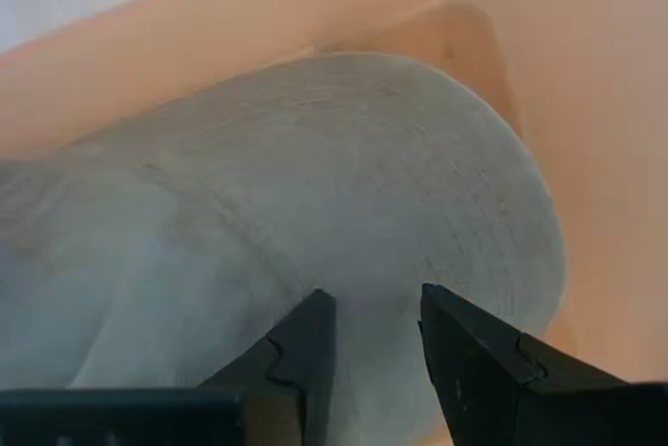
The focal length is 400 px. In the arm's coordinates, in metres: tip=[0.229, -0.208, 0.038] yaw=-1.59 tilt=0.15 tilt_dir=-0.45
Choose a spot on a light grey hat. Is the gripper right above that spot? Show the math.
Light grey hat: pixel (309, 186)
Spot straight below the gripper: (372, 294)
Gap right in the picture ≈ -0.017 m
Gap up in the picture ≈ 0.029 m
Picture right, in the arm's axes = (cos(yaw), sin(yaw)) = (cos(-1.59), sin(-1.59)) = (-0.019, -1.000)
Picture up, in the arm's axes = (-sin(yaw), cos(yaw)) = (1.000, -0.019)
Move = gap right * picture right + gap up * picture up = -0.017 * (-0.019, -1.000) + 0.029 * (1.000, -0.019) = (0.029, 0.016) m
Target = tip + move = (0.229, -0.208) + (0.029, 0.016) = (0.258, -0.192) m
Length of the move = sqrt(0.029^2 + 0.016^2) = 0.033 m
Lined up (within 0.02 m)? 0.033 >= 0.02, so no
